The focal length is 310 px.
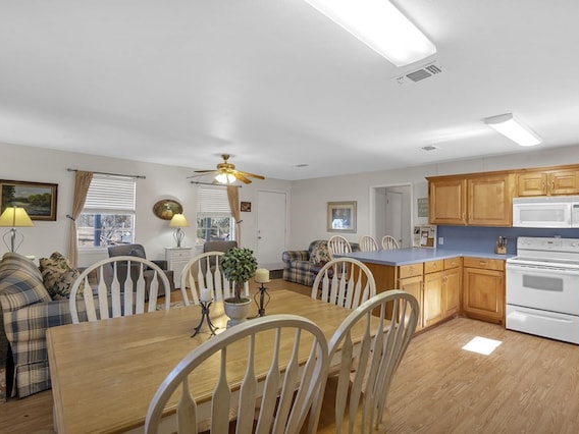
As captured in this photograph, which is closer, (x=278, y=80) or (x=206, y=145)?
(x=278, y=80)

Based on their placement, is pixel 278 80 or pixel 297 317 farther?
pixel 278 80

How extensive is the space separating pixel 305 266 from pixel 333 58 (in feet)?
15.0

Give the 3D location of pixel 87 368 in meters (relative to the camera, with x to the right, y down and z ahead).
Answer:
(-0.73, 0.55, 1.14)

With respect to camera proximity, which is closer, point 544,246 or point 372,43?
point 372,43

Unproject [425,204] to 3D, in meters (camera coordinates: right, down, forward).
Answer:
(2.37, -0.22, 5.41)

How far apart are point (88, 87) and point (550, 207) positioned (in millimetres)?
4959

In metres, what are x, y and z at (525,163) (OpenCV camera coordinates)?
(3.32, -0.75, 4.37)

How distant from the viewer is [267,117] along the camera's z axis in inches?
123

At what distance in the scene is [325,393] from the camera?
4.96ft

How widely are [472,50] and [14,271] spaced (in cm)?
350

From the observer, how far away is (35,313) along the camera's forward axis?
2.30 m

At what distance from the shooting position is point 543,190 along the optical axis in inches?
151

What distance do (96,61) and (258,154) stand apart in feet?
9.45

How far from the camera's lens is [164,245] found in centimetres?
596

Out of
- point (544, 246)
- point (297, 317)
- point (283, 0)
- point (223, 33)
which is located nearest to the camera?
point (297, 317)

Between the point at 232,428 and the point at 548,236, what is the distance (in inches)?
181

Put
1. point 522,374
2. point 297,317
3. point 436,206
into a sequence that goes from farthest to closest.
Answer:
point 436,206 → point 522,374 → point 297,317

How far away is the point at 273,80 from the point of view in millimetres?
2306

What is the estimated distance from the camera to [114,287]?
1.97 meters

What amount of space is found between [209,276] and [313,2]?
5.85 feet

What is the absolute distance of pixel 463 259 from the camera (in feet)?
13.9

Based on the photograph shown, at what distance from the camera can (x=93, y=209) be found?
5271 mm
